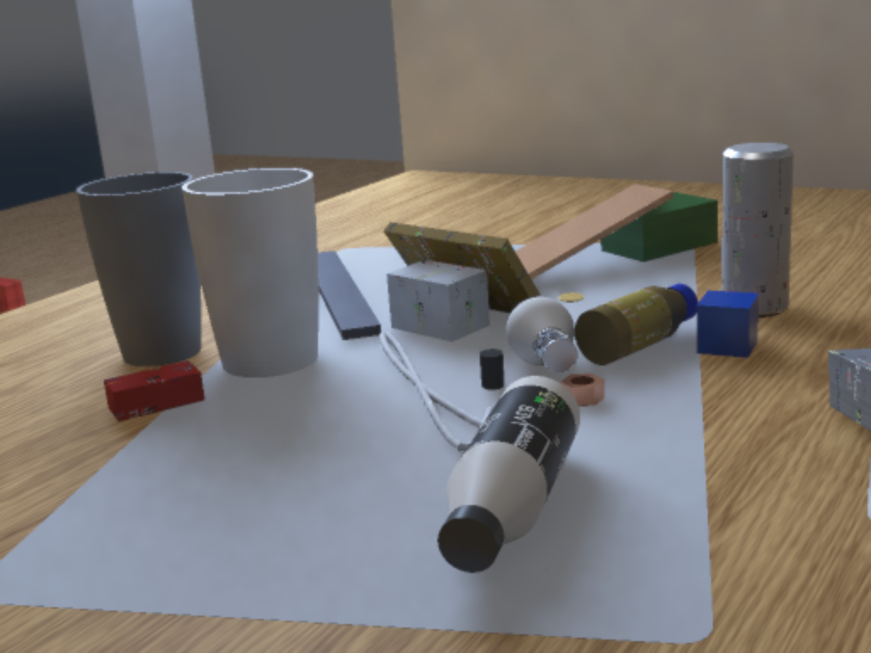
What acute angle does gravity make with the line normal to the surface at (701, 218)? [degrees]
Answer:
90°
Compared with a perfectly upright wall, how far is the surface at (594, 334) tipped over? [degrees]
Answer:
0°
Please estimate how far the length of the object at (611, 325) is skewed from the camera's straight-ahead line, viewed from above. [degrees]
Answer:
49°
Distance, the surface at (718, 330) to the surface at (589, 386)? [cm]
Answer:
13.1cm
